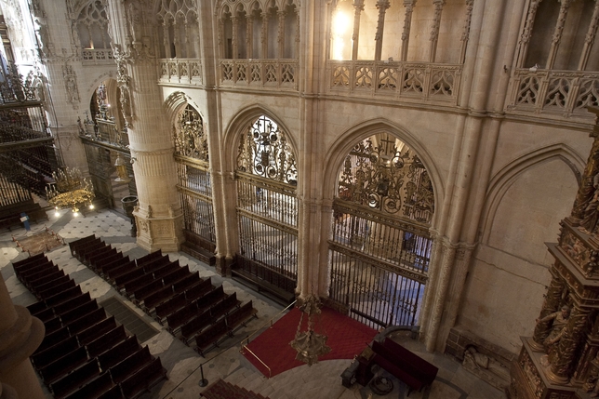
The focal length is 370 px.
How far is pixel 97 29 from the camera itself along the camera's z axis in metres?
20.7

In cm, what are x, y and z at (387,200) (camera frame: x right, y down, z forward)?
(242, 3, 1009)

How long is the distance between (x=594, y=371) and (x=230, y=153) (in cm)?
1090

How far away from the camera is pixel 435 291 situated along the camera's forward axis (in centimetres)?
916

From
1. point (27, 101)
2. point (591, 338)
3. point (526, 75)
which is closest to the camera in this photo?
point (591, 338)

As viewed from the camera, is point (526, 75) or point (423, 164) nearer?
point (526, 75)

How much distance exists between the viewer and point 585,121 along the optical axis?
6.22 metres

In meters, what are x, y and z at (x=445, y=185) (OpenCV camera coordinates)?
(3.27, -0.31, 8.25)

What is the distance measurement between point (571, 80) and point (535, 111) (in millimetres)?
699

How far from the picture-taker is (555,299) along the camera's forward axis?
196 inches

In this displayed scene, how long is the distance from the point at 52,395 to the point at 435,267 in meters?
10.1

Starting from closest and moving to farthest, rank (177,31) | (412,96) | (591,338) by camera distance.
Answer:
1. (591,338)
2. (412,96)
3. (177,31)

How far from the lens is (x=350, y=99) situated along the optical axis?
916 centimetres

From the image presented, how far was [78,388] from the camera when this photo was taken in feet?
30.8

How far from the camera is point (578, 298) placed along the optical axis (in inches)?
170

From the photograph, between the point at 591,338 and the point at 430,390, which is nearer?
the point at 591,338

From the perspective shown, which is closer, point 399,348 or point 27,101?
point 399,348

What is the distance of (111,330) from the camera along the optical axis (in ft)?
34.0

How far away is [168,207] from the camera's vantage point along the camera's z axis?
51.0 feet

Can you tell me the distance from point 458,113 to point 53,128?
826 inches

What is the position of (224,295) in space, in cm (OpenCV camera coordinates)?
(-253, 323, 1238)

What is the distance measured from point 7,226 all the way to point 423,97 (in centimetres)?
2051

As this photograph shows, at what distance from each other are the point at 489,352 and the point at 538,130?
530 centimetres
